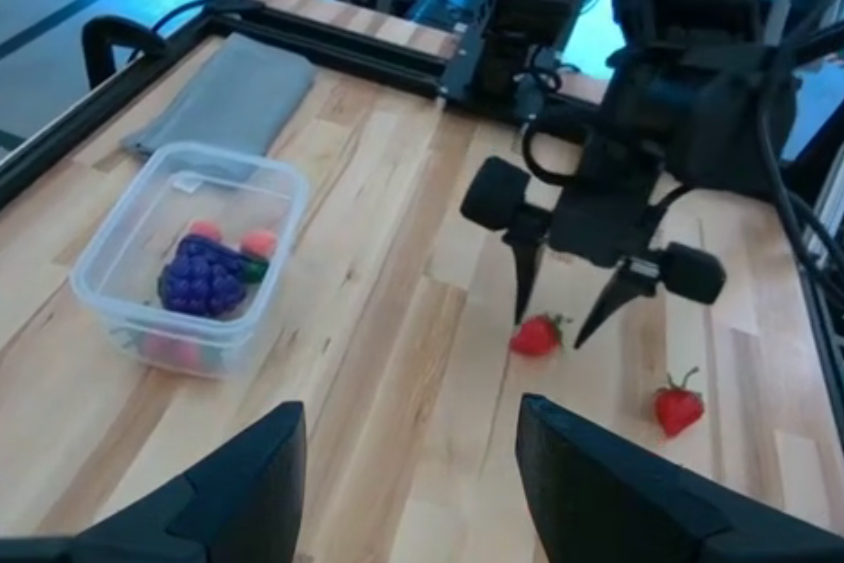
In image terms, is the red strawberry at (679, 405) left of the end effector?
no
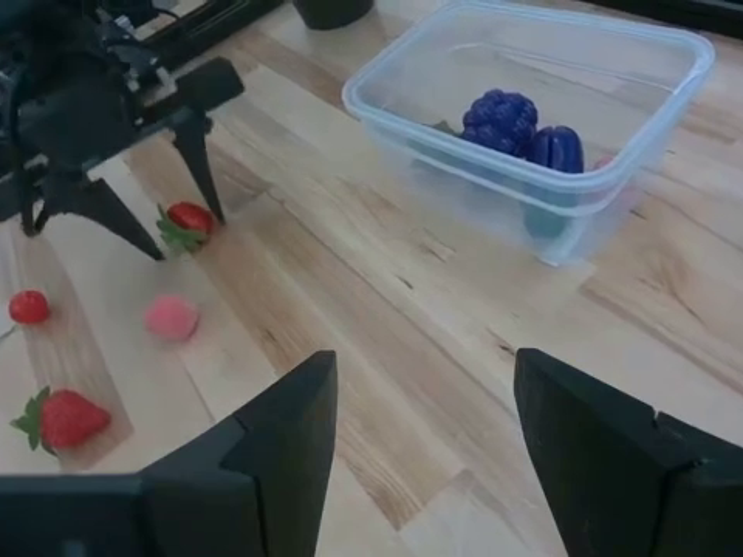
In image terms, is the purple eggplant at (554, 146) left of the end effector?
no
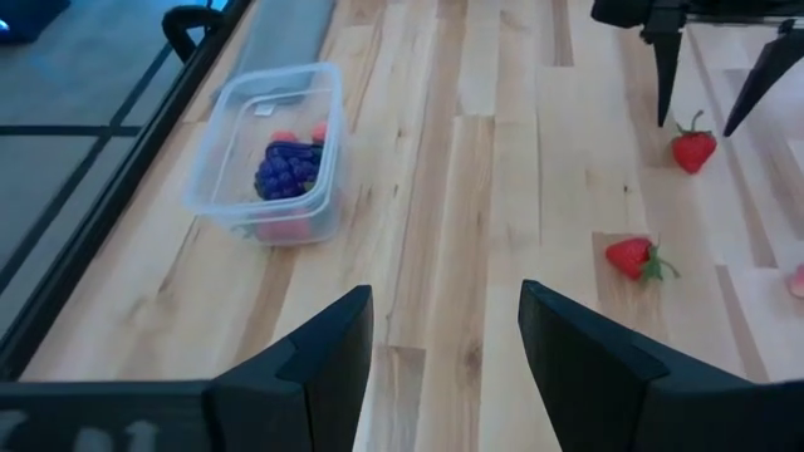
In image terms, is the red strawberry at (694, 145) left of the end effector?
no
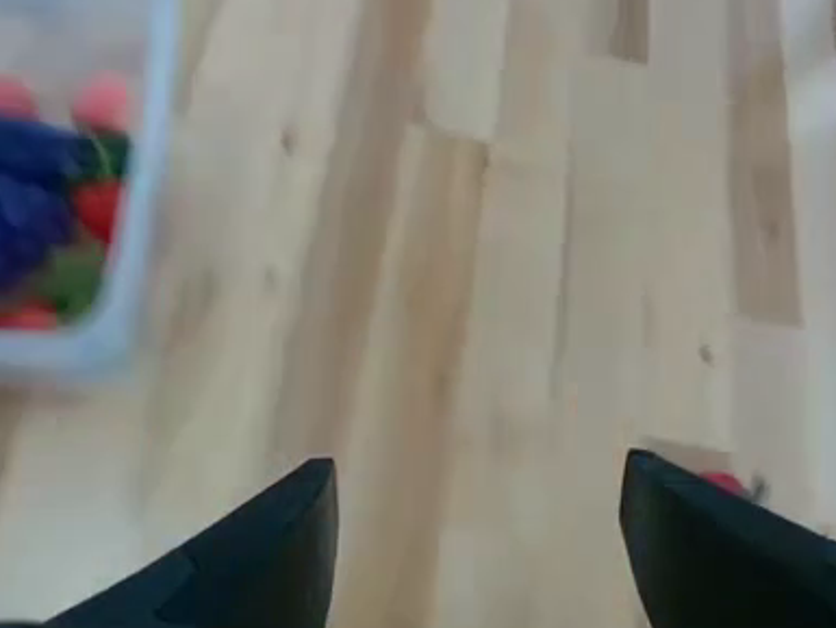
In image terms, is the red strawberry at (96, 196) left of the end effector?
yes
